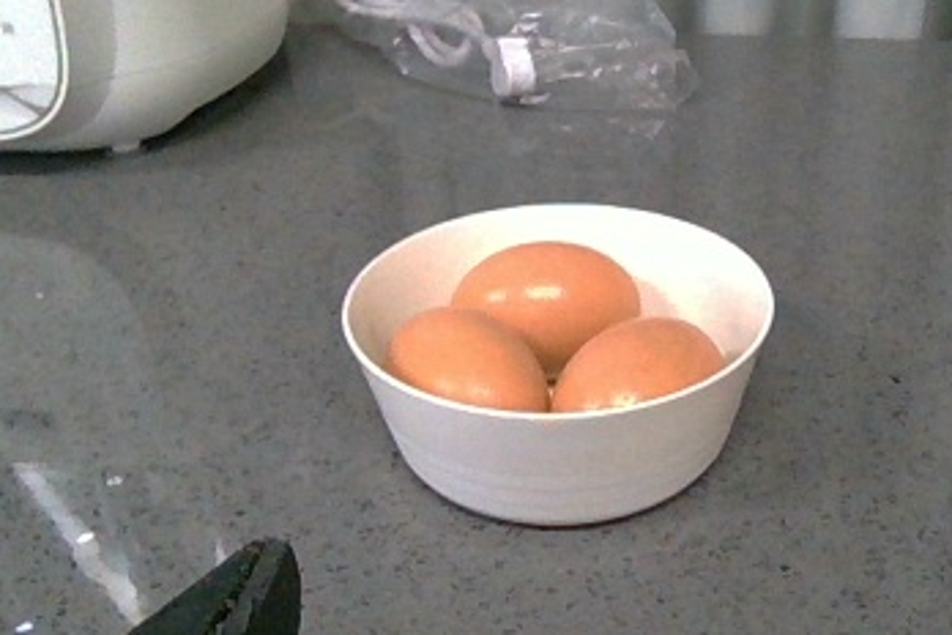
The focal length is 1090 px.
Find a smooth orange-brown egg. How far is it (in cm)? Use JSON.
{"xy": [641, 359], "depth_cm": 28.3}
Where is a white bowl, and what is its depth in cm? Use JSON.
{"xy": [532, 469], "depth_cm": 27.1}
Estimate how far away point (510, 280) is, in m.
0.324
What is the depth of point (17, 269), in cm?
42.2
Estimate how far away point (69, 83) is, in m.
0.464
